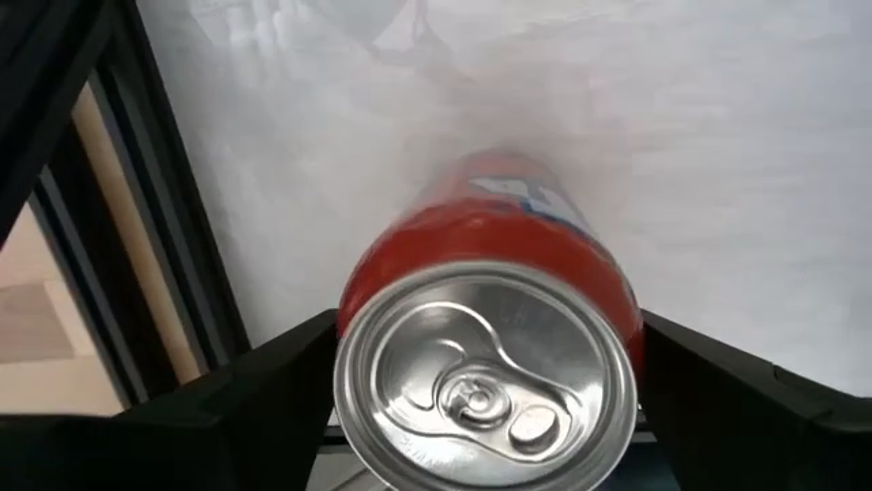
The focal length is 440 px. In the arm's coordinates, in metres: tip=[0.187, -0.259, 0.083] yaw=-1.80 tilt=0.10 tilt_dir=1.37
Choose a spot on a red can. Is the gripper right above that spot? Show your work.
Red can: at (487, 356)
Spot straight below the gripper: (480, 326)
Offset right in the image ≈ 0.001 m
Offset up in the image ≈ 0.012 m (as if seen from straight overhead; perspective puts the point's pixel below the landing spot)
Image right, in the arm's axes = (cos(yaw), sin(yaw)) = (cos(-1.80), sin(-1.80)) = (-0.227, -0.974)
Image up, in the arm's axes = (-sin(yaw), cos(yaw)) = (0.974, -0.227)
Move = offset right × image right + offset up × image up = 0.001 × (-0.227, -0.974) + 0.012 × (0.974, -0.227) = (0.011, -0.004) m
Goal = tip + move = (0.187, -0.259) + (0.011, -0.004) = (0.198, -0.263) m
Length of the move = √(0.011² + (-0.004)²) = 0.012 m
Lined up (within 0.02 m)? 0.012 < 0.02, so yes
